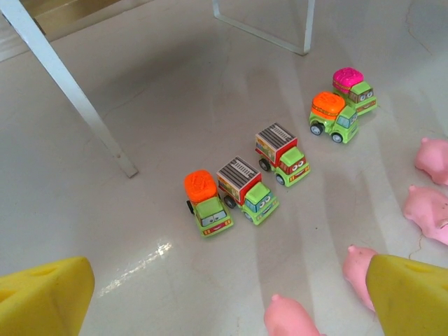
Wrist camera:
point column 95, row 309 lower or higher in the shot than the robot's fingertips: Lower.
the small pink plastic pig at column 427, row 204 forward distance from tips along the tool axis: 10.3 cm.
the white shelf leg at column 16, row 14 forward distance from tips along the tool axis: 11.6 cm.
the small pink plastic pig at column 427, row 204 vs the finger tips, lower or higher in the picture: Higher.
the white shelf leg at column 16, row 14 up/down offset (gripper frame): Up: 8.4 cm.
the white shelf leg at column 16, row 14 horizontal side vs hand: Left.
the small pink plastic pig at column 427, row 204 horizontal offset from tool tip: Right: 14.9 cm.
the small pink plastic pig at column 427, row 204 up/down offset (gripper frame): Down: 4.1 cm.
